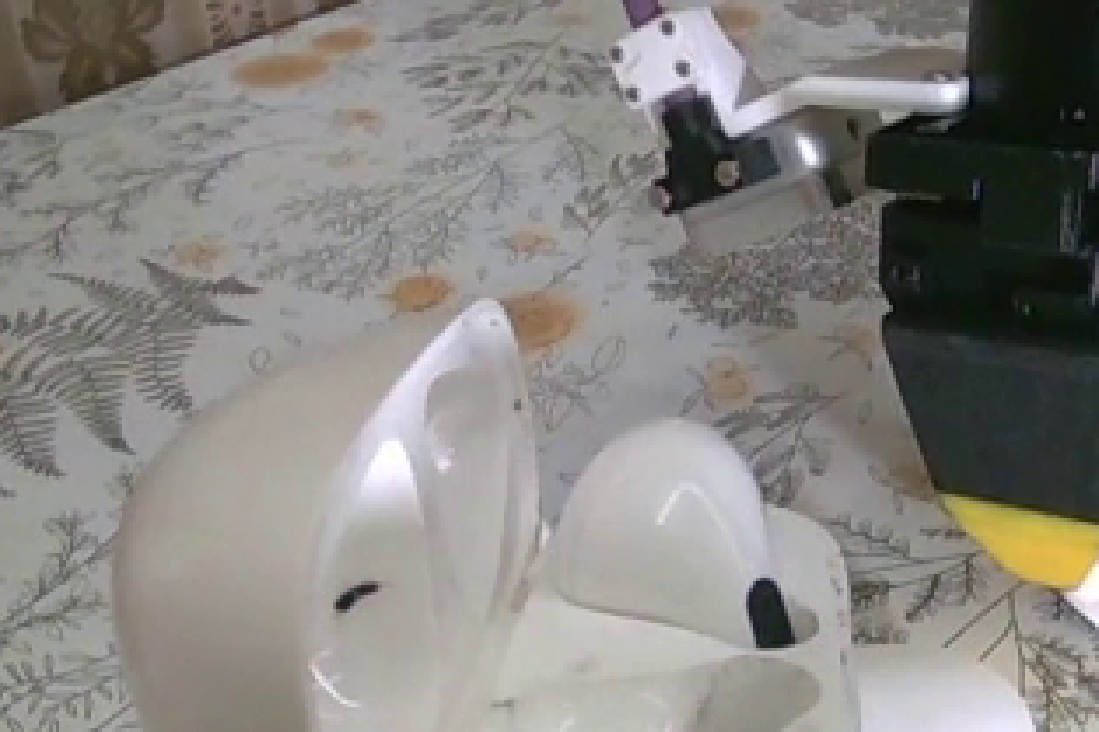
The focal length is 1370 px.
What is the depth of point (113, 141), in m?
0.52
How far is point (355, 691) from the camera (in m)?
0.07
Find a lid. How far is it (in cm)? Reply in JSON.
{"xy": [327, 537], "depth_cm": 6.2}
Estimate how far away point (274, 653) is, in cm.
6.1
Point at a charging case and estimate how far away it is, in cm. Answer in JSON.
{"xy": [358, 660], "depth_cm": 6.6}
